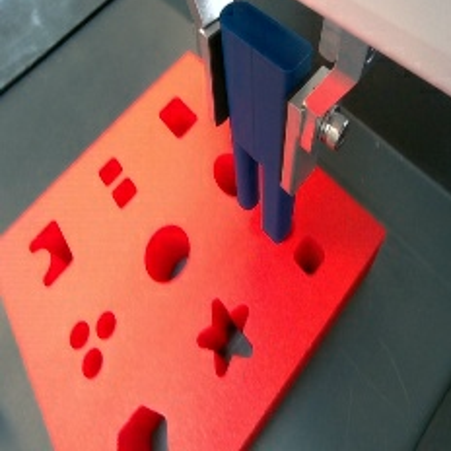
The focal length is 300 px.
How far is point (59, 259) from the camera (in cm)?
25.4
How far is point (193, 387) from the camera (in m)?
0.191
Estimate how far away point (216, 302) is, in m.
0.212
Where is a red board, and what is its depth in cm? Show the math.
Location: (117, 335)
Endpoints: (53, 187), (280, 393)
Size in pixels = √((280 - 53)² + (393 - 187)²) = 307 px
Physical size ≈ 23.3 cm
Depth = focal length × physical size / size in pixels = 300 × 23.3 / 307 = 22.8 cm
